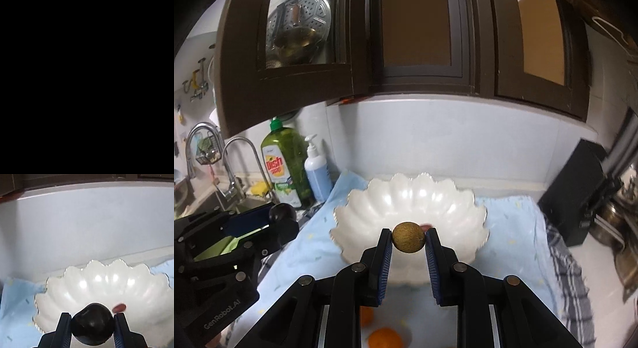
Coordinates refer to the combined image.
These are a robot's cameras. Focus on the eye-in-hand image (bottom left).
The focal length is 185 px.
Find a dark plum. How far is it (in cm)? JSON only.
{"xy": [93, 327], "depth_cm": 11.0}
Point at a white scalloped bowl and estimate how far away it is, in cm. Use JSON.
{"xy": [139, 286], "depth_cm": 42.0}
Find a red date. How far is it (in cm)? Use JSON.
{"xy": [119, 307], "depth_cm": 38.1}
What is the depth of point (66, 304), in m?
0.40
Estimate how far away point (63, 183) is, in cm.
42.2
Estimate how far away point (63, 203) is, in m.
0.38
